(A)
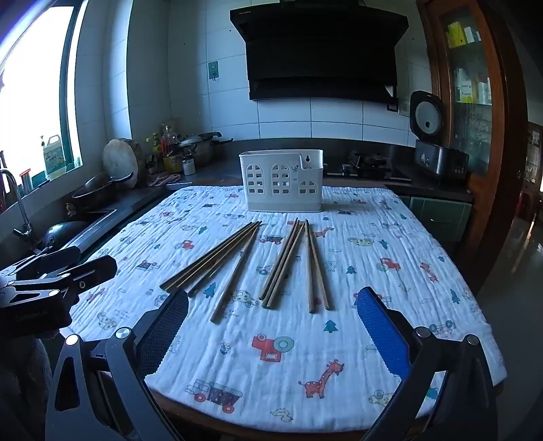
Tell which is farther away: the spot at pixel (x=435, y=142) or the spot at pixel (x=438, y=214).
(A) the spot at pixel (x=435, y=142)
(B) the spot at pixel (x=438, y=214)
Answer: A
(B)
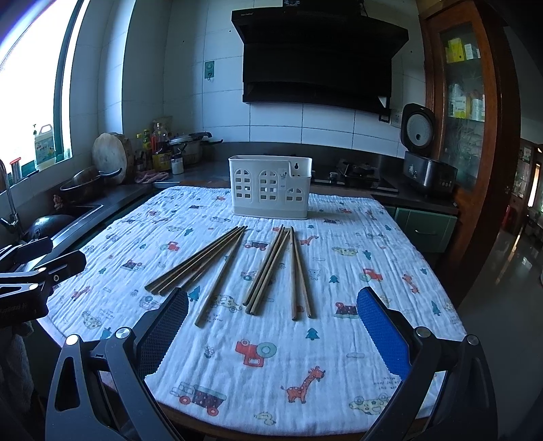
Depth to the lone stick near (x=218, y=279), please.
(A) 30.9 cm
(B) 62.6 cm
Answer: A
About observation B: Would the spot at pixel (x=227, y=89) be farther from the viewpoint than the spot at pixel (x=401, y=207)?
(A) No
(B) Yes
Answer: B
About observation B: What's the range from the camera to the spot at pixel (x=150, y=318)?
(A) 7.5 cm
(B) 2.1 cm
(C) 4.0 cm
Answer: A
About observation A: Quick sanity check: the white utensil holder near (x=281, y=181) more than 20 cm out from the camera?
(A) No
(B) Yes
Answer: B
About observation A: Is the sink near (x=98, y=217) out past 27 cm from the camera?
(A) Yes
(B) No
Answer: A
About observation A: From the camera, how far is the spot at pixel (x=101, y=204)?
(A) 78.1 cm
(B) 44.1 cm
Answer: A
